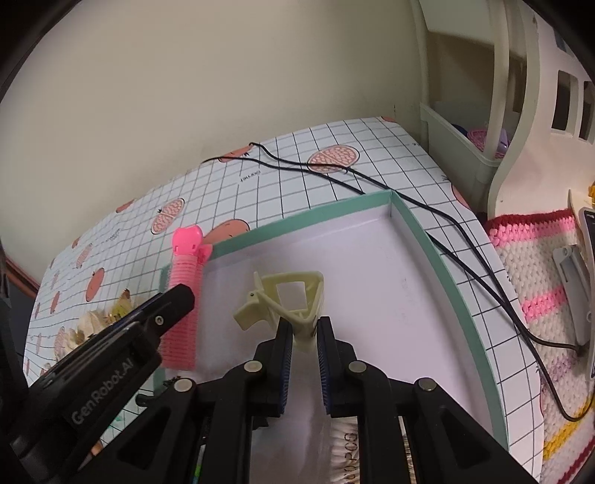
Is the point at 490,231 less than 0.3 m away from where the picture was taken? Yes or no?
Yes.
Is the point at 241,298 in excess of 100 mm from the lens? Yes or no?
Yes.
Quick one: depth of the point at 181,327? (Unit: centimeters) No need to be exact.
About 13 cm.
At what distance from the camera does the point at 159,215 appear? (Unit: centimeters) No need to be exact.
About 32 cm.
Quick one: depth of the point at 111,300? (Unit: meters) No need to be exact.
About 0.24 m.
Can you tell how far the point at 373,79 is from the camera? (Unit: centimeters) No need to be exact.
About 29 cm.
